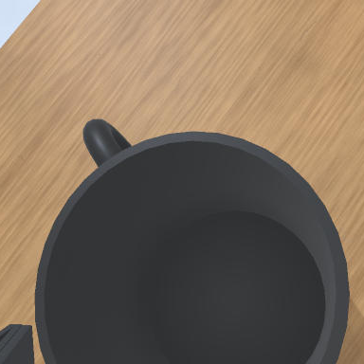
Input: Under 470 mm from the camera, the mug located at [190, 259]?
Output: yes
Input: which one is more distant the spot at [128, 246] or the spot at [280, 113]
Output: the spot at [280, 113]
Input: So how far is the mug located at [190, 259] from the spot at [128, 246]? No need to be exact.
Output: 39 mm
Input: how far away is the spot at [257, 353] from the camera in this shot
No need to be exact.
Output: 177 mm
Input: What distance is the spot at [320, 42] from the camera at? No need to be exact.
Output: 217 mm
Input: Next: the spot at [10, 122] or the spot at [215, 121], which is closer to the camera?
Output: the spot at [215, 121]
Input: What distance separates the spot at [119, 59] from the camera? No need to be exact.
Output: 249 mm
Input: How distant is the spot at [10, 122] from the spot at [119, 59]? No need to be exact.
Output: 75 mm
